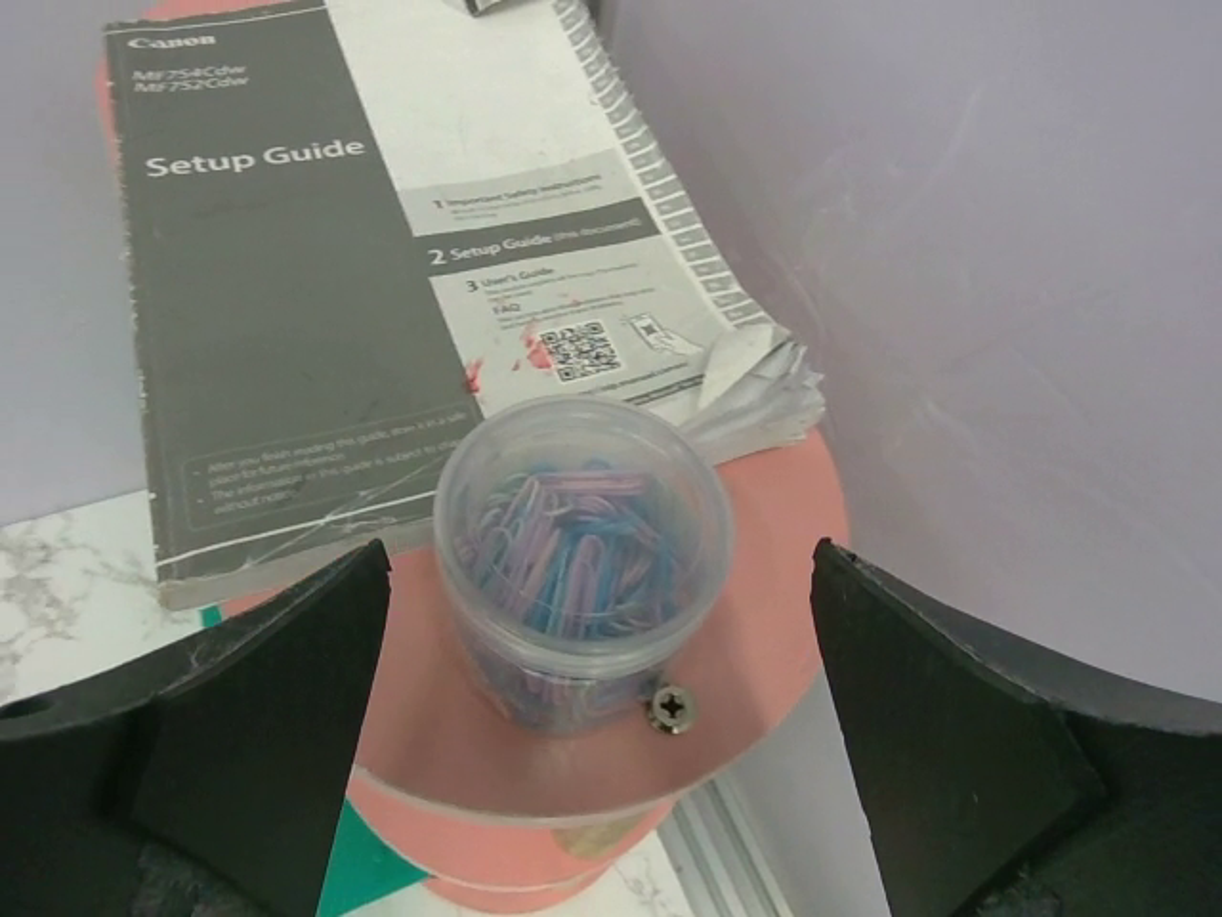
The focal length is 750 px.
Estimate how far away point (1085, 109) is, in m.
0.202
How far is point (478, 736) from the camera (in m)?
0.168
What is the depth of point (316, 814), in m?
0.112
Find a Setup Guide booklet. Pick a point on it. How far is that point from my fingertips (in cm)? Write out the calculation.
Where the fingertips would meet: pixel (597, 564), depth: about 14.9 cm
Setup Guide booklet: pixel (323, 270), depth: about 22.9 cm
Forward = object depth - fingertip depth = 22.9 - 14.9 = 8.0 cm
Right of the fingertips: about -8.6 cm
Down from the fingertips: about -7.9 cm
Straight-line distance = sqrt(forward^2 + right^2 + down^2) = sqrt(8.0^2 + (-8.6)^2 + (-7.9)^2) = 14.2 cm
